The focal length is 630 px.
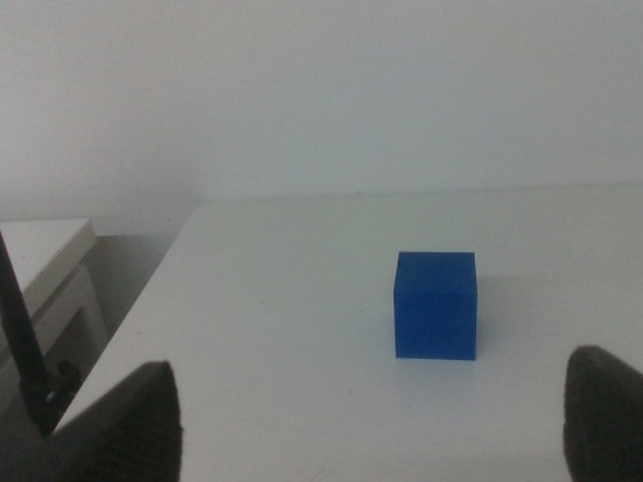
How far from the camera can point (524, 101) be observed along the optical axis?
0.591m

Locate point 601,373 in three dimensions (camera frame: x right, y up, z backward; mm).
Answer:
(45, -21, -100)

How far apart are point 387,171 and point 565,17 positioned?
0.215 metres

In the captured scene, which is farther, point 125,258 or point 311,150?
point 125,258

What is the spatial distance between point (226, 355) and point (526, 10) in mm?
391

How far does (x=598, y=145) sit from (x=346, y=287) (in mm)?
300

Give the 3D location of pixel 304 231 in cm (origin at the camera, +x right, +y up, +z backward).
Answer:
(-1.6, 0.9, -59.7)

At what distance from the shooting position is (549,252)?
0.514 m

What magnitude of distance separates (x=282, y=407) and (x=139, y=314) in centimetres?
16.9

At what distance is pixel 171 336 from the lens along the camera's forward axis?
0.465 m

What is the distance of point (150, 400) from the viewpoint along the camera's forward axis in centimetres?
10.6

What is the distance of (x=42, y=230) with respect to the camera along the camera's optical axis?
0.634 metres

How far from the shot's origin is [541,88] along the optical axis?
58.4 cm

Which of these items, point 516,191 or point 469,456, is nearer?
point 469,456

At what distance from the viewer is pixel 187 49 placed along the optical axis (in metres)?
0.602

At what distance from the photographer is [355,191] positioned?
654 mm

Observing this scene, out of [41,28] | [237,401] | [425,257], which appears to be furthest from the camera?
[41,28]

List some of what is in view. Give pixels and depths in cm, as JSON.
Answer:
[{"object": "blue cube", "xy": [437, 307], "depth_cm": 38.6}]
